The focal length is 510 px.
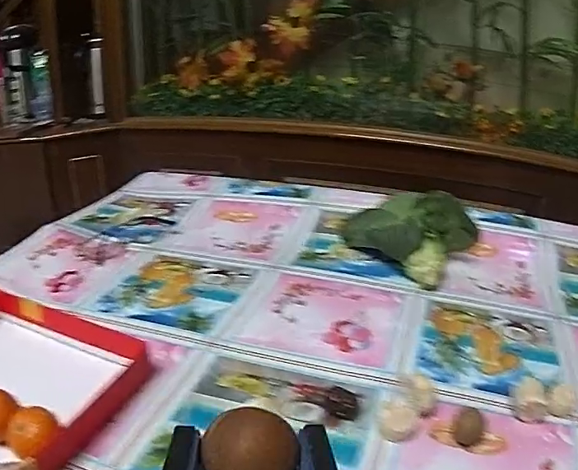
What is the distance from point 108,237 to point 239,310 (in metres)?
0.232

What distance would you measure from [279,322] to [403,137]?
98.7 centimetres

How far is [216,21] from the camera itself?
142.3cm

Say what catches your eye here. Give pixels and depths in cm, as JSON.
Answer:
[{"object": "small brown fruit", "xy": [469, 425], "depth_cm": 28.0}, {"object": "round brown fruit", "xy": [251, 460], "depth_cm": 9.8}]

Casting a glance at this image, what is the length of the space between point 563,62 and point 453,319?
1132 millimetres

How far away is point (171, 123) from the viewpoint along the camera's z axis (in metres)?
1.454

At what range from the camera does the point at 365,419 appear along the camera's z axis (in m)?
0.309

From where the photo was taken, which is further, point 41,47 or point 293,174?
point 41,47

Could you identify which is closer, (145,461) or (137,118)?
(145,461)

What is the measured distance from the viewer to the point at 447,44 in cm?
127.4

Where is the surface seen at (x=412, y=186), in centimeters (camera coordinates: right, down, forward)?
(32.7, -13.4, 132.3)

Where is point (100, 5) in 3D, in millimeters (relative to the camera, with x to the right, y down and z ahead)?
(-574, -755, 1423)

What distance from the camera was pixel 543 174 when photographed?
1.192 meters

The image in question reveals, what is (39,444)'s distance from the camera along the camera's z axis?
242mm

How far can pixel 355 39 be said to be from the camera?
1.327 metres

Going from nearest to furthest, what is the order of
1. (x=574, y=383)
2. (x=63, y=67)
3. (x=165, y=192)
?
(x=574, y=383), (x=165, y=192), (x=63, y=67)

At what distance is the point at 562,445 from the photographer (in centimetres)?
28.1

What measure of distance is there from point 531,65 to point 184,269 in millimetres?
1170
